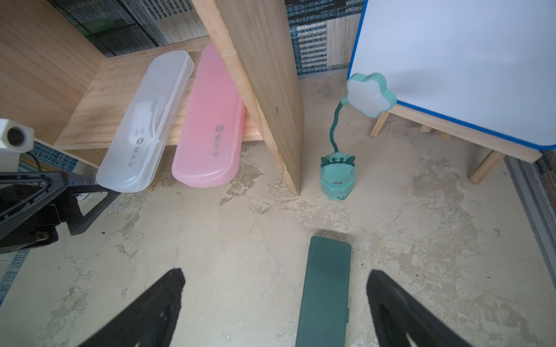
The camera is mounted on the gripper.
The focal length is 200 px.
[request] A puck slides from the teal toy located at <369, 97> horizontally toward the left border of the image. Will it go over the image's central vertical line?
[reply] Yes
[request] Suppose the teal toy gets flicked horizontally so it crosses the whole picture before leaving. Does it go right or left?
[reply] Left
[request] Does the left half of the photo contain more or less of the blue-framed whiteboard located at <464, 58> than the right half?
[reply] Less
